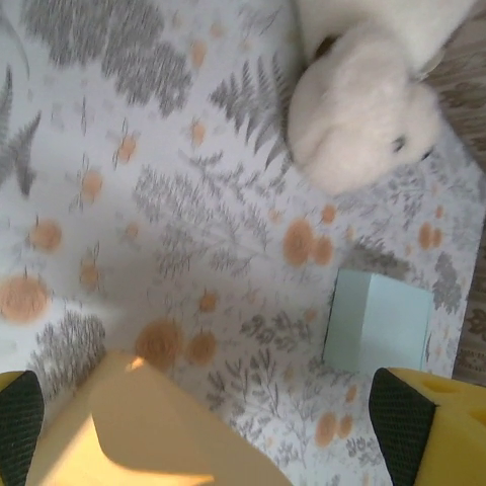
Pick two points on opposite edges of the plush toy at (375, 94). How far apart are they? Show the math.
Real size ≈ 11.4 cm
Edge pixels: (295, 89), (437, 99)
Size in pixels = √((437 − 295)² + (99 − 89)²) = 142 px
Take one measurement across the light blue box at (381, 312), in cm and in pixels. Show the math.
Real size ≈ 10.1 cm
Edge pixels: (371, 374), (387, 278)
Size in pixels = √((387 − 371)² + (374 − 278)²) = 97 px
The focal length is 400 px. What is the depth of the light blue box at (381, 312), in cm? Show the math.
Depth = focal length × real size / size in pixels = 400 × 10.1 / 97 = 41.6 cm
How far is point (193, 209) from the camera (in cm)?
30.3
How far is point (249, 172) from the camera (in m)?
0.336
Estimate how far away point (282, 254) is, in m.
0.370
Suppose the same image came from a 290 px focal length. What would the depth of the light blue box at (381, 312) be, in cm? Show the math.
Depth = focal length × real size / size in pixels = 290 × 10.1 / 97 = 30.2 cm
